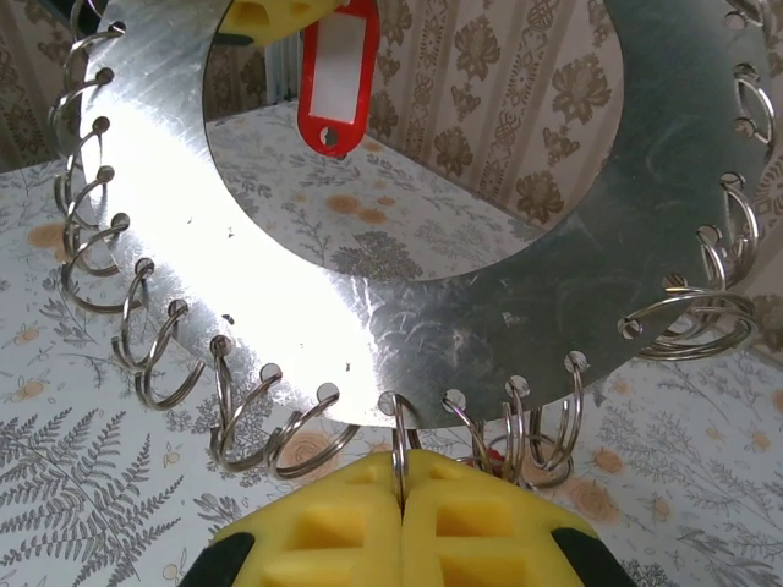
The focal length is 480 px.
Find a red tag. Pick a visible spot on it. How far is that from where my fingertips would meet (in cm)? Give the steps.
Where the fingertips would meet: pixel (401, 475), depth: about 9.3 cm
Red tag: pixel (340, 43), depth: about 14.0 cm
Forward = object depth - fingertip depth = 14.0 - 9.3 = 4.7 cm
Right of the fingertips: about -1.7 cm
Down from the fingertips: about -10.9 cm
Total distance = sqrt(forward^2 + right^2 + down^2) = sqrt(4.7^2 + (-1.7)^2 + (-10.9)^2) = 12.0 cm
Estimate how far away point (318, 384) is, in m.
0.089
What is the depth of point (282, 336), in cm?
9.0
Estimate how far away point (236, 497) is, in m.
0.314
